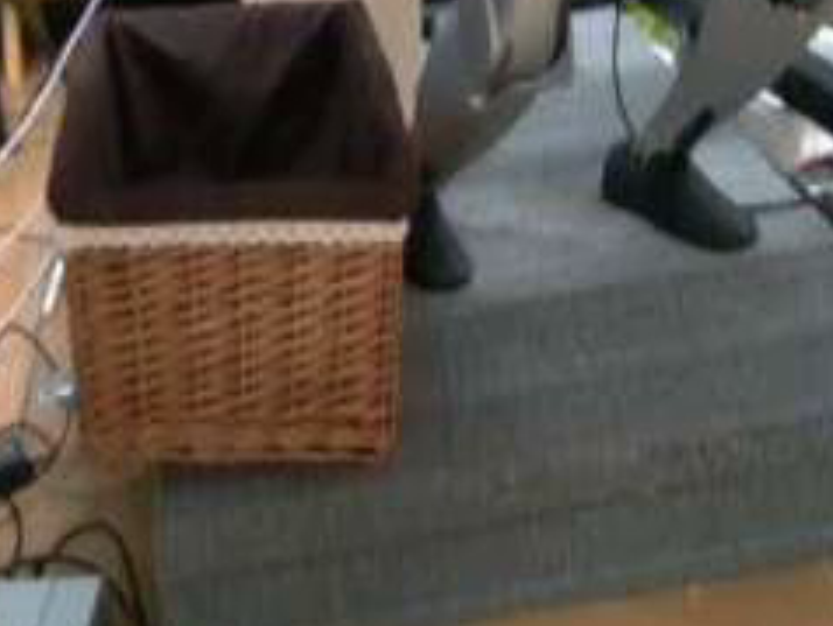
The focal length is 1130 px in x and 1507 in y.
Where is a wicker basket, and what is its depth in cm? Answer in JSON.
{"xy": [232, 340], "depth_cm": 99.2}
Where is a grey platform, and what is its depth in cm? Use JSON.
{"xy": [645, 410], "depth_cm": 105.0}
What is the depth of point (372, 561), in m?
1.00
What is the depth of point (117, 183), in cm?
103.5
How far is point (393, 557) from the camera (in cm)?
100.6
